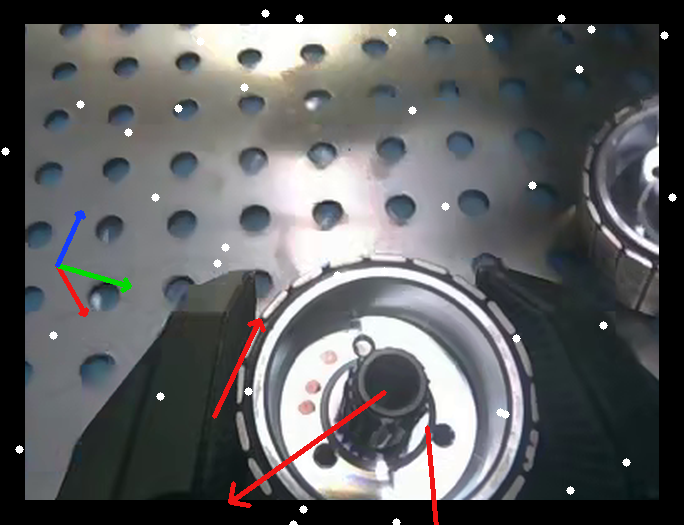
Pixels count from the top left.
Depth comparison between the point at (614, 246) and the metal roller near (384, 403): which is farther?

The point at (614, 246) is further away.

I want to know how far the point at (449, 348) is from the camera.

Maybe 9.3 cm.

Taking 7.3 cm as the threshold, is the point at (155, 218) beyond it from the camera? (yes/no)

yes

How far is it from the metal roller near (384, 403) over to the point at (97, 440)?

Best guess: 3.6 cm.

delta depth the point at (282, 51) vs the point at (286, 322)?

The point at (282, 51) sits 6.4 cm further back.

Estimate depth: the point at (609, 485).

7.2 cm.

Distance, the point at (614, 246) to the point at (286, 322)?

approx 5.9 cm

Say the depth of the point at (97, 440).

7.2 cm or so.

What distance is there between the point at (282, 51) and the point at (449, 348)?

About 9.1 cm apart.

